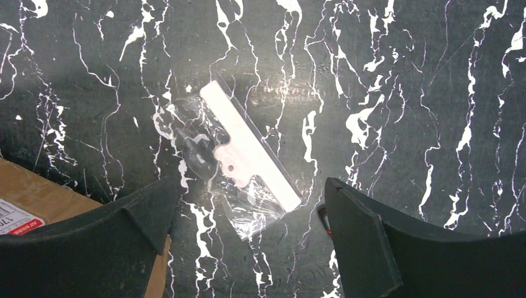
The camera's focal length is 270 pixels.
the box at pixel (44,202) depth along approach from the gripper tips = 1.0 in
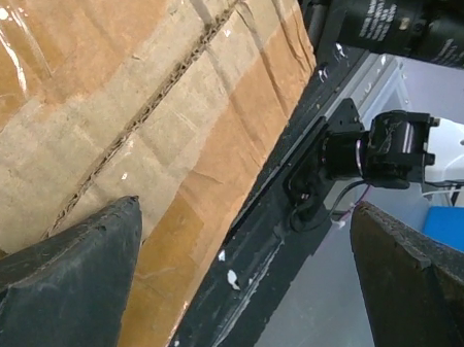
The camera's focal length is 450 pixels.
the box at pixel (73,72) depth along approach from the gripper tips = 0.8 in
